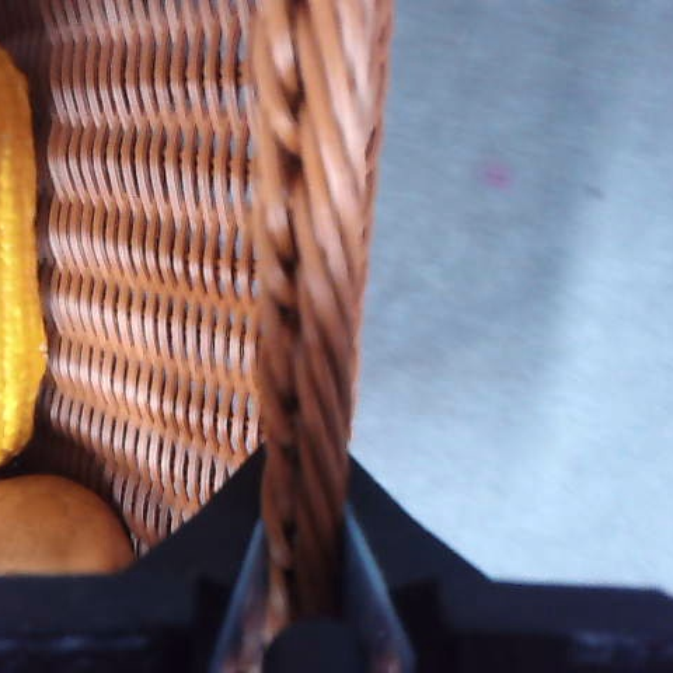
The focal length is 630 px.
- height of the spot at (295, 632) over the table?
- 20.6 centimeters
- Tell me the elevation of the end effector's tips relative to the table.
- 14.8 centimeters
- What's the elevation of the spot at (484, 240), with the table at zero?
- 0.0 centimeters
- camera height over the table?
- 26.9 centimeters
